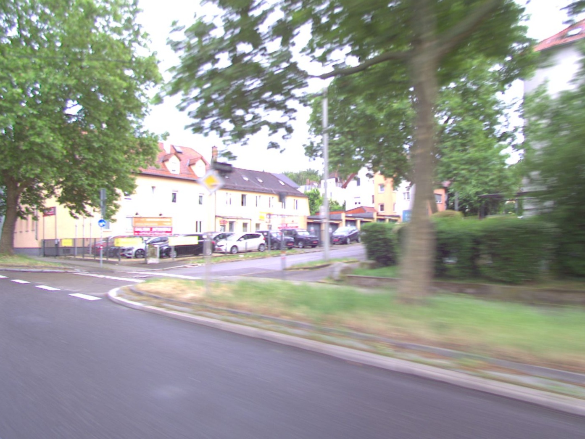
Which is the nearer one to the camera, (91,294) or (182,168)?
(91,294)

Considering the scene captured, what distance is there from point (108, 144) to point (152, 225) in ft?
19.3

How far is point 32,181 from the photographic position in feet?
79.4

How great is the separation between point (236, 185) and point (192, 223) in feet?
27.8

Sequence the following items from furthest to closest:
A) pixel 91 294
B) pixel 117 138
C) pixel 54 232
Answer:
pixel 54 232 → pixel 117 138 → pixel 91 294

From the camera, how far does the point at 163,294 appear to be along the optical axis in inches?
368

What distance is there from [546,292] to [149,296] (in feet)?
30.0

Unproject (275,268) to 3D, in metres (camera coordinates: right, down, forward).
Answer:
(-0.87, 2.43, 21.47)

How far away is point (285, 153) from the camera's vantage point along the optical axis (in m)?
10.7

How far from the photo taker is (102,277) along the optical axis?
1860 cm

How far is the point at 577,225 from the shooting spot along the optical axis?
9455 millimetres

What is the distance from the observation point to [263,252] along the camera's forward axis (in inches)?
1313

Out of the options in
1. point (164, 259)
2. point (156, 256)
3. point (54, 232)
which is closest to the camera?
point (156, 256)

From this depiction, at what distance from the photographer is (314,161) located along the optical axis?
27194 mm

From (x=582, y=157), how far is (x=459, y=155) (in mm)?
11325

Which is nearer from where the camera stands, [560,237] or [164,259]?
[560,237]

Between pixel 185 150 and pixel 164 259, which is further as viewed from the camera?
pixel 185 150

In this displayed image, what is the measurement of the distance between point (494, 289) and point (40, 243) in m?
38.0

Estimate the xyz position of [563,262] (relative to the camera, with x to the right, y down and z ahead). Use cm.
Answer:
(677, 103, 1006)

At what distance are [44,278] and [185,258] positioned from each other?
11903 mm

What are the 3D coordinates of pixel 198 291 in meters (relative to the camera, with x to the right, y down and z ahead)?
(-2.10, 1.59, 9.59)

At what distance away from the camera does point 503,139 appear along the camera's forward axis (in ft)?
88.9

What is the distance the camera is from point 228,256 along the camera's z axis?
96.0ft
